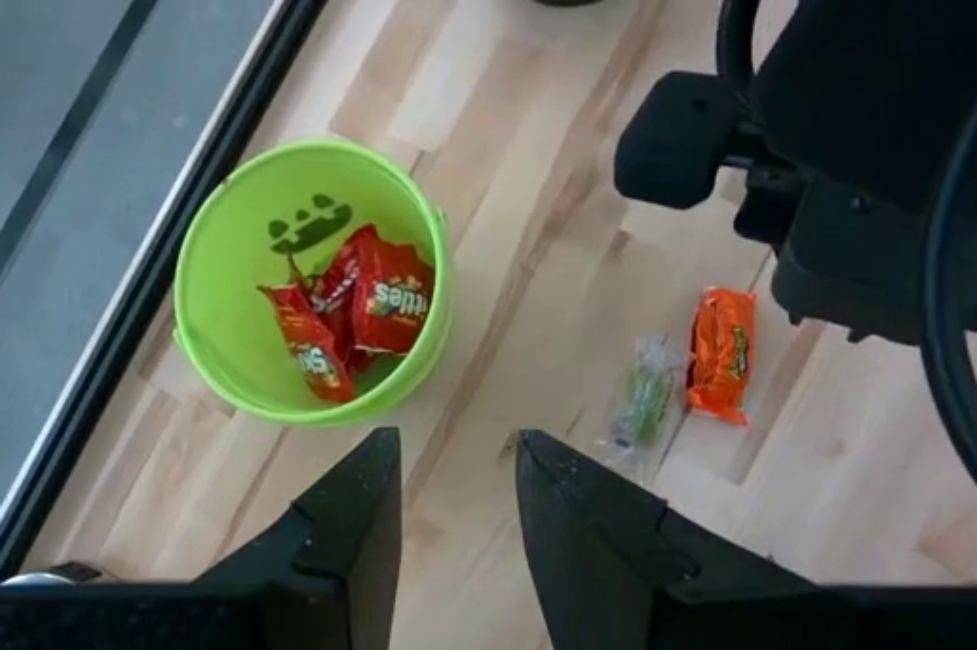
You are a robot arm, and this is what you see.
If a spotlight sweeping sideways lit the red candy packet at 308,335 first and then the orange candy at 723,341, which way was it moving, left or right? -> right
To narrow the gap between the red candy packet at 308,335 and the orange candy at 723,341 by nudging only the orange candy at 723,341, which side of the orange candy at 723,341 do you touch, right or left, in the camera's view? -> right
